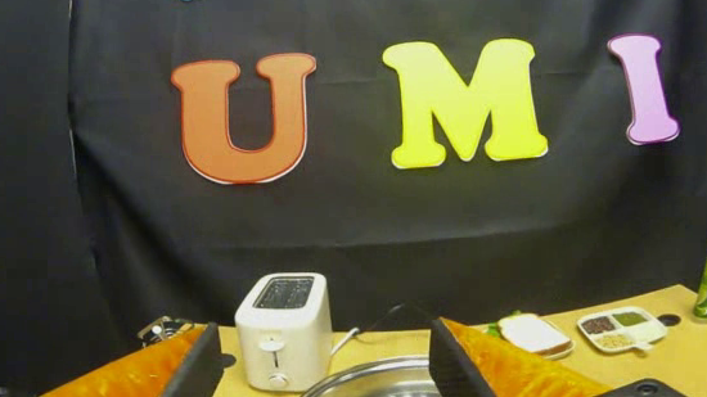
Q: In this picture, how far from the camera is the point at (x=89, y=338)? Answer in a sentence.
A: From the look of it, the point at (x=89, y=338) is 78.2 cm from the camera.
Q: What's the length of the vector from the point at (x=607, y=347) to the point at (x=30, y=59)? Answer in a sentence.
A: Between the point at (x=607, y=347) and the point at (x=30, y=59), the distance is 132.8 cm.
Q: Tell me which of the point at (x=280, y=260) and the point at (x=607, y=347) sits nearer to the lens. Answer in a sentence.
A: In the depth comparison of the point at (x=280, y=260) and the point at (x=607, y=347), the closer one is the point at (x=607, y=347).
